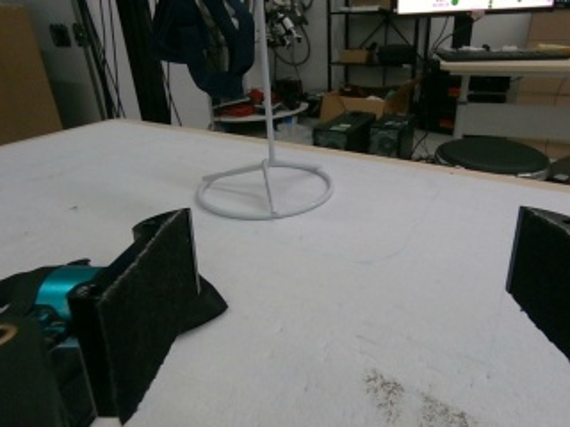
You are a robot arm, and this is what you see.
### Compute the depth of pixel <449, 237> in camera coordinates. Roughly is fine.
roughly 29 centimeters

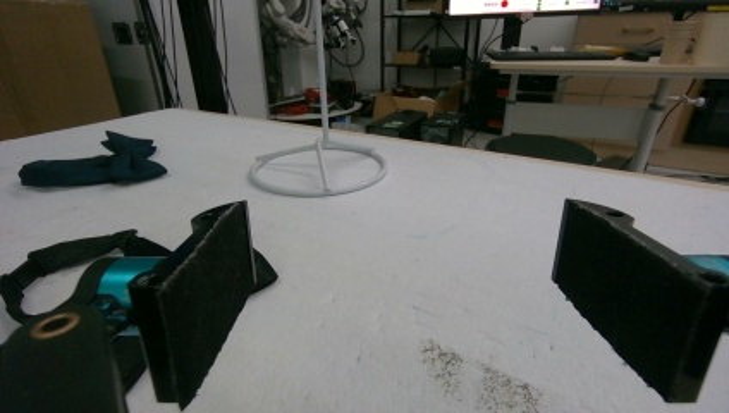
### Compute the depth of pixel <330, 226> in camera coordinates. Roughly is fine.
roughly 28 centimeters

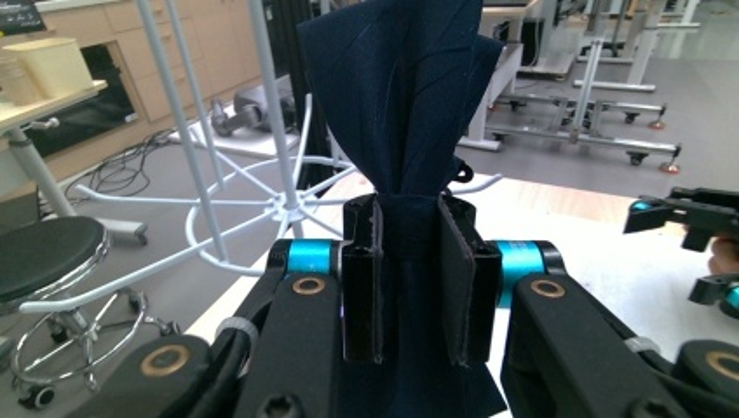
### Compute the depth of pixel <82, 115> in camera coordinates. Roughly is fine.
roughly 217 centimeters

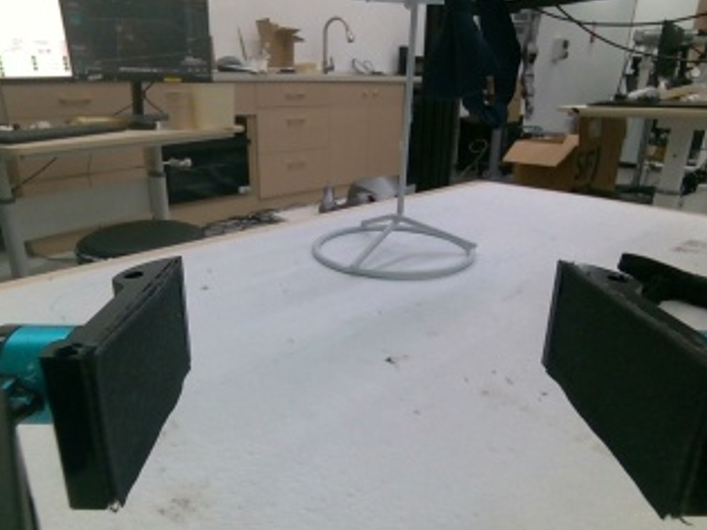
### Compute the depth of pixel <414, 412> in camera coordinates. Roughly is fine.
roughly 22 centimeters

